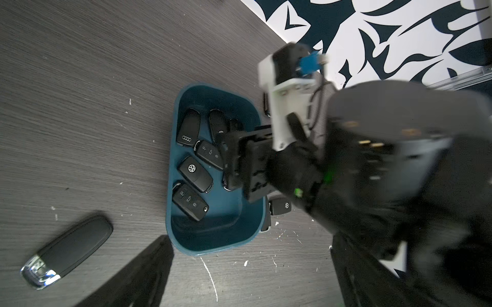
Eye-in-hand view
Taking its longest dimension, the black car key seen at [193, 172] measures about 2.6 inches.
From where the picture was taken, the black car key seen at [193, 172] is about 11.6 inches away.
